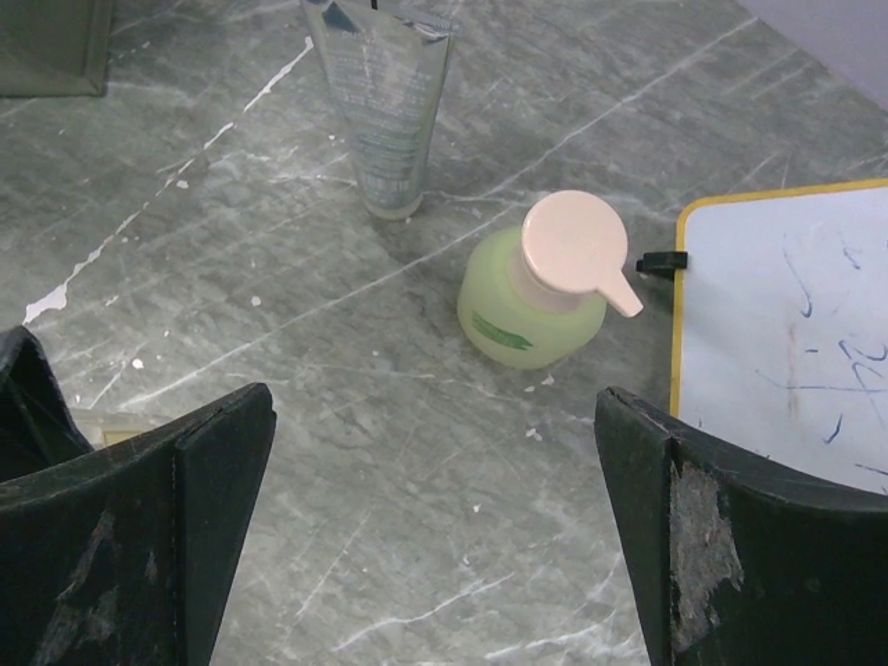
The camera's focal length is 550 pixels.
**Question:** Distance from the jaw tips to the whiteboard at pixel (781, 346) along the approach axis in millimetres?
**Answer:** That'd be 141 mm.

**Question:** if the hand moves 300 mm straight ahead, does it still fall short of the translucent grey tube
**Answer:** no

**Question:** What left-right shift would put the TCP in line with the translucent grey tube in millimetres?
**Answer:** Close to 31 mm left.

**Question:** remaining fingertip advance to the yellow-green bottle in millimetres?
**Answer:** About 87 mm.

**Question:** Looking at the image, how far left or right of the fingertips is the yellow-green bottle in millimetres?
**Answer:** Roughly 41 mm right.

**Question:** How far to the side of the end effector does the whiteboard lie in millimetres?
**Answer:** Best guess: 223 mm right.

